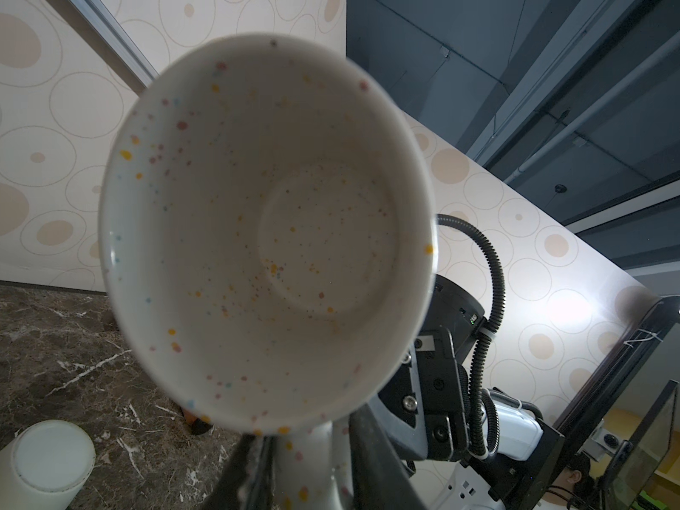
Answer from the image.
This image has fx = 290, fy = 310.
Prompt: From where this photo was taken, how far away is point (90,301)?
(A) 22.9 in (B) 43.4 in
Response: (A)

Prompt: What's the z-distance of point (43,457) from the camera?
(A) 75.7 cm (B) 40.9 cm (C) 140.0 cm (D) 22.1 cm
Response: (D)

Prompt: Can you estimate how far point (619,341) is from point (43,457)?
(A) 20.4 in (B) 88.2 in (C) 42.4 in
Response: (C)

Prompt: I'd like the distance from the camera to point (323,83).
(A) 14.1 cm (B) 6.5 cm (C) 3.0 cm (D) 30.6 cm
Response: (B)

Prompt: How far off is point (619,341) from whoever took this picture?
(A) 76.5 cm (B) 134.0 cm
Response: (A)

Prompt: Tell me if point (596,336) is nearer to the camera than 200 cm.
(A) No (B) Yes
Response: (B)

